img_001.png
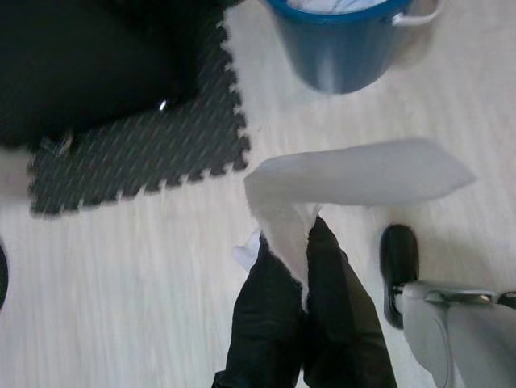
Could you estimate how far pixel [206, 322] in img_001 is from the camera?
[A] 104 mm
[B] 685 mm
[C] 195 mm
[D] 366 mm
B
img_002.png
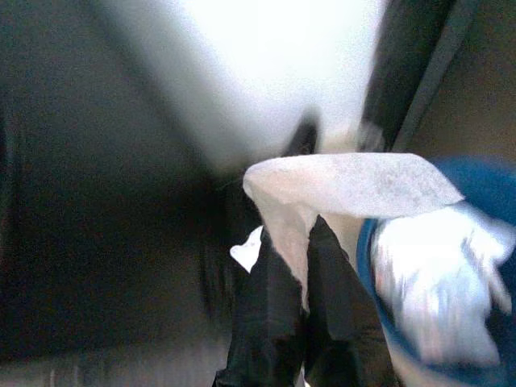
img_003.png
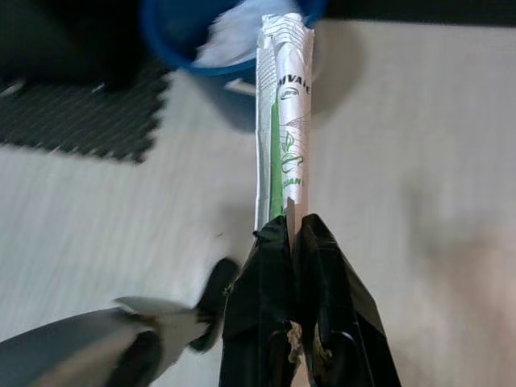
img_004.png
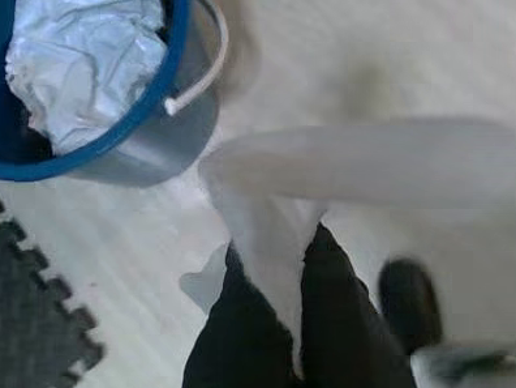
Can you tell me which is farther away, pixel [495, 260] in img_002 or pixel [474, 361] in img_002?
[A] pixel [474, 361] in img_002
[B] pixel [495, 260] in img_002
B
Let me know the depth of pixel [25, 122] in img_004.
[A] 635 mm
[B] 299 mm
A
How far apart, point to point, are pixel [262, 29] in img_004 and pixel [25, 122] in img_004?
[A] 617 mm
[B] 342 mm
B
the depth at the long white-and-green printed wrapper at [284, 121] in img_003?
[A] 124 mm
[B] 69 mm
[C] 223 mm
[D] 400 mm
A
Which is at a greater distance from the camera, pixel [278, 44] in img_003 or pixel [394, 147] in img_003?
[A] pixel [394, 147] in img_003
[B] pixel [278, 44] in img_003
A
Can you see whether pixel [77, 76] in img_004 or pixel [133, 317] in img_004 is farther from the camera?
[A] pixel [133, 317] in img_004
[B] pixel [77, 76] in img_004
A
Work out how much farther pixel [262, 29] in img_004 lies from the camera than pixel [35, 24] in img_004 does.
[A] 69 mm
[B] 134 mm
B
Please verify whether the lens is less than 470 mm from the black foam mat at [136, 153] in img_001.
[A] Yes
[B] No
B
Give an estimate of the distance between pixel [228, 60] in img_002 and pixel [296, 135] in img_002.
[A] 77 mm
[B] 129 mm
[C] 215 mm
C
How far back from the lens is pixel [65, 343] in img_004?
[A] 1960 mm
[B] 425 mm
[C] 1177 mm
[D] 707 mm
D
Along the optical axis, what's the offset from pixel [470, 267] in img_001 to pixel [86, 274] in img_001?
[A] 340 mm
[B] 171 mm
B
